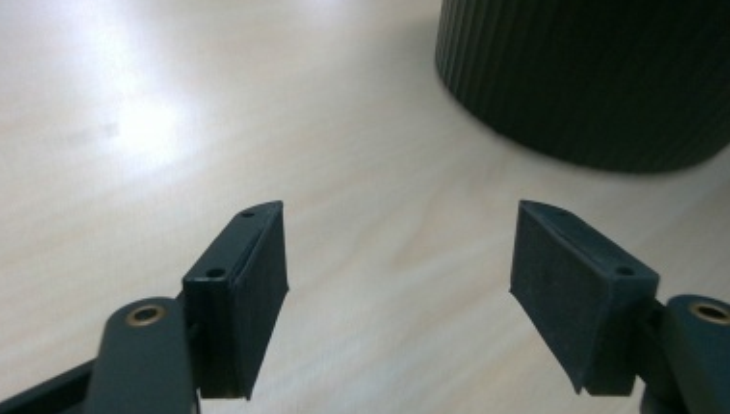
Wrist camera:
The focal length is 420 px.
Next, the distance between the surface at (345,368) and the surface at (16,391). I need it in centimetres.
11.1 cm
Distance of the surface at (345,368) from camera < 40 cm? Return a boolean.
true
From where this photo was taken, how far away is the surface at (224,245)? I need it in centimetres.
7.9 cm
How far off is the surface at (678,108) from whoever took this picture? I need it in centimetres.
19.6 cm
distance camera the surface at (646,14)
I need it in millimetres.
168 mm
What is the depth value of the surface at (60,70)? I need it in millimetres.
256 mm
